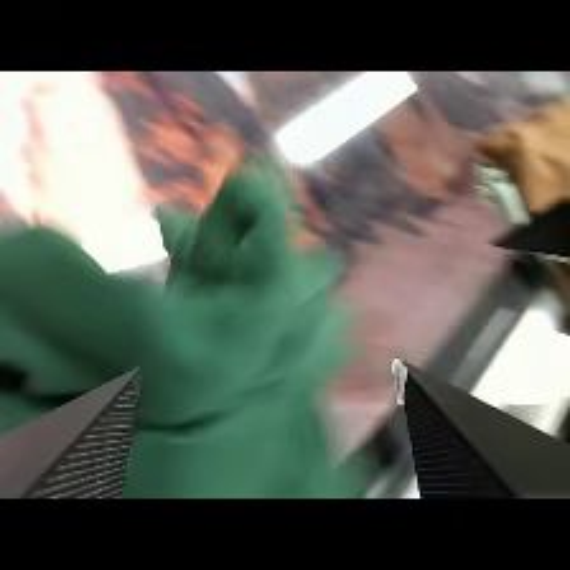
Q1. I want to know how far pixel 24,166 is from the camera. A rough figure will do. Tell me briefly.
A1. Estimated at 56 centimetres.

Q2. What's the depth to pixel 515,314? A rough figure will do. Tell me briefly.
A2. Estimated at 81 centimetres.

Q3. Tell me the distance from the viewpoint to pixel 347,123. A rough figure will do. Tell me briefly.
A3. Somewhere near 76 centimetres.

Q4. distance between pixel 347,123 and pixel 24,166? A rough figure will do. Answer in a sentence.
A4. They're about 40 centimetres apart.

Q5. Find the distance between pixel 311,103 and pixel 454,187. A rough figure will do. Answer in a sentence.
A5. The distance is about 23 centimetres.

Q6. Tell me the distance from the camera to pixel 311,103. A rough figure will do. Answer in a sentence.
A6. The depth is 75 centimetres.

